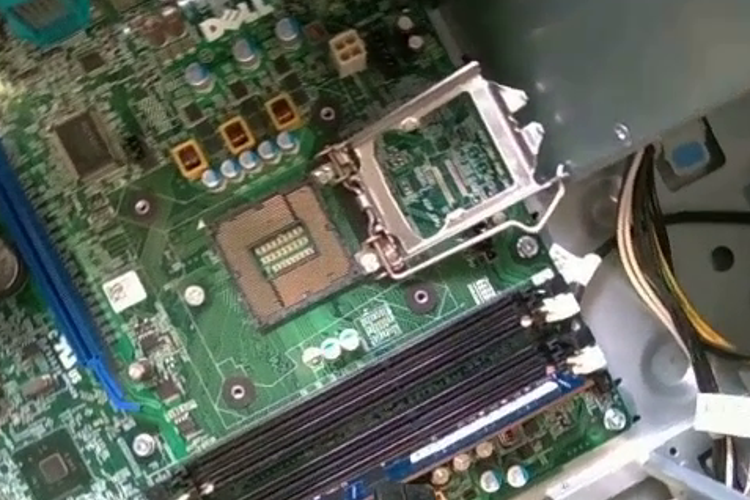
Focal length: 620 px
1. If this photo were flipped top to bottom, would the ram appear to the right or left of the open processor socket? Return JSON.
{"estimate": "right"}
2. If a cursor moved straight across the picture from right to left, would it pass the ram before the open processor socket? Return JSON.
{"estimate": "yes"}
